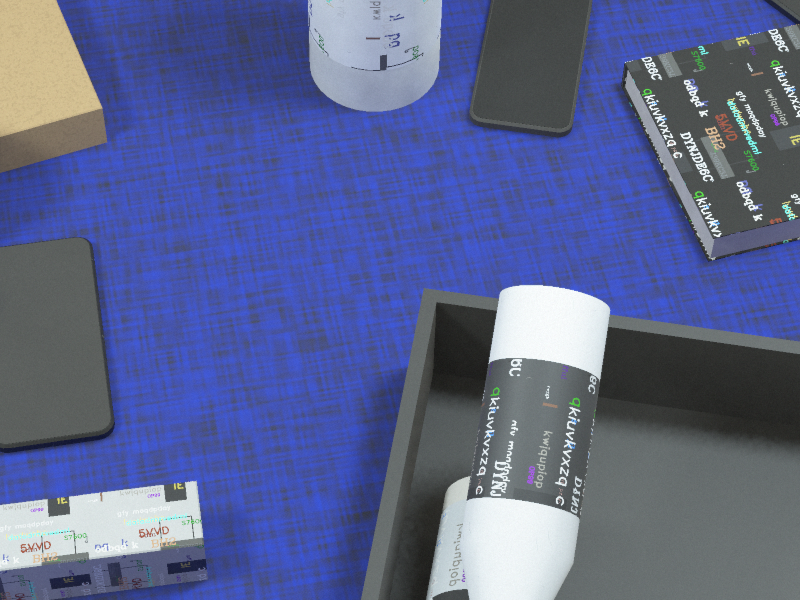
Depth estimate for the point at (664, 376), please. Tell me briefly. 1.26 meters from the camera.
Depth estimate for the point at (448, 327), please. Tell me briefly. 1.26 meters from the camera.
Depth estimate for the point at (538, 503), please. Tell me briefly. 1.09 meters from the camera.
Depth estimate for the point at (442, 471), please. Tell me briefly. 1.26 meters from the camera.
Depth estimate for the point at (395, 107), please. Tell me briefly. 1.43 meters from the camera.
Depth estimate for the point at (131, 549), please. Tell me briefly. 1.18 meters from the camera.
Tell me how far into the scene the point at (752, 173) sits, measured from the camera. Tell me briefly. Depth: 1.37 meters.
